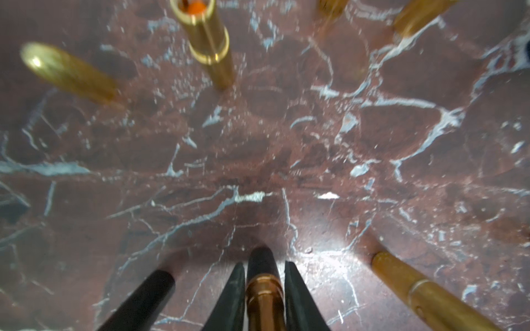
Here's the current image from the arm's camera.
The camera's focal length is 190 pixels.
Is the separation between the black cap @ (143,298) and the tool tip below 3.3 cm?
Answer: No.
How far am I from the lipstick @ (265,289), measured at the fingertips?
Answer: 0.9 cm.
